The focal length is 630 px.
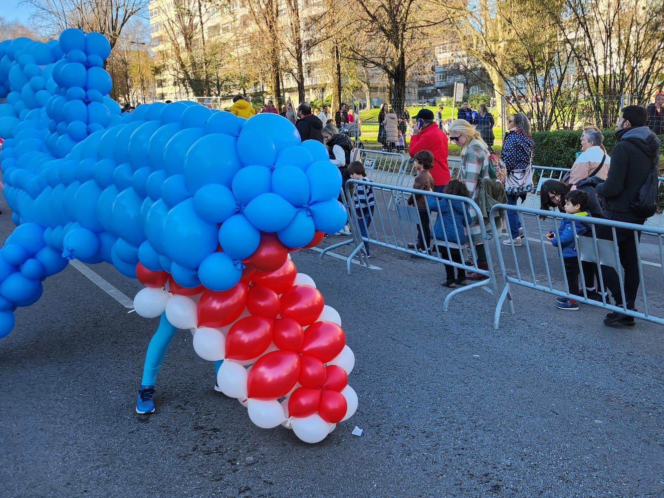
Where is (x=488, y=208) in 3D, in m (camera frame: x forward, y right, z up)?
(6.81, 1.71, 0.44)

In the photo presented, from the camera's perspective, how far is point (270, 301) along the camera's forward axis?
11.4ft

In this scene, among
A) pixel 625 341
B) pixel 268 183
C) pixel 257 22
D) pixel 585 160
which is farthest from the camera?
pixel 257 22

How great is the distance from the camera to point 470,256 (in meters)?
6.75

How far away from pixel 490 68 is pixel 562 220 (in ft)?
46.7

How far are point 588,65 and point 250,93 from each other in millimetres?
35723

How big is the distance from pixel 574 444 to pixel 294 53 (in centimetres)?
2307

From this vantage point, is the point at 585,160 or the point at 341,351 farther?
the point at 585,160

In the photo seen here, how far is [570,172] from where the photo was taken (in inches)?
283

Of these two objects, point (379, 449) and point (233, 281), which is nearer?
point (233, 281)

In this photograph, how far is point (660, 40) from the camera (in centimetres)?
1324

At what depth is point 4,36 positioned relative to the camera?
46.9m

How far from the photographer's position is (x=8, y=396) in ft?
14.9

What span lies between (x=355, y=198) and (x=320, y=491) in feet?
16.3

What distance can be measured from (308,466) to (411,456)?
1.87 feet

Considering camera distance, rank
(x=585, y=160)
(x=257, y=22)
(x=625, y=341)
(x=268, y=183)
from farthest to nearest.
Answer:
(x=257, y=22)
(x=585, y=160)
(x=625, y=341)
(x=268, y=183)

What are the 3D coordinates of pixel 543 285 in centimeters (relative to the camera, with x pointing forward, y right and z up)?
(606, 208, -36)

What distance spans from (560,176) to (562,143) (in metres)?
2.64

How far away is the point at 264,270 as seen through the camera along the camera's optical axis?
10.7 ft

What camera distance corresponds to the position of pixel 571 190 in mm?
6323

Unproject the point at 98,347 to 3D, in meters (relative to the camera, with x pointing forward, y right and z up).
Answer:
(5.39, -1.92, -0.82)

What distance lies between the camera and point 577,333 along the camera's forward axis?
5.32 metres
